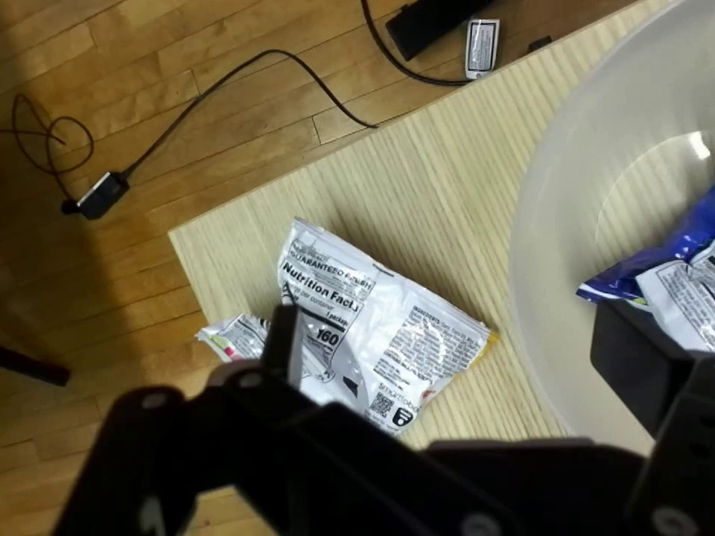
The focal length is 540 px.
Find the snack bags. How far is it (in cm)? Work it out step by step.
Pixel: (418, 336)
Edges: (281, 292), (442, 386)
Span in the image = √((442 - 281)² + (386 - 292)²) = 186 px
Actual span ≈ 9.8 cm
Distance = focal length · actual span / span in the image = 540 · 9.8 / 186 = 28.5 cm
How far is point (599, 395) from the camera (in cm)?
23.7
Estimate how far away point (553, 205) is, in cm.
25.0
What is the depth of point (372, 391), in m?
0.288
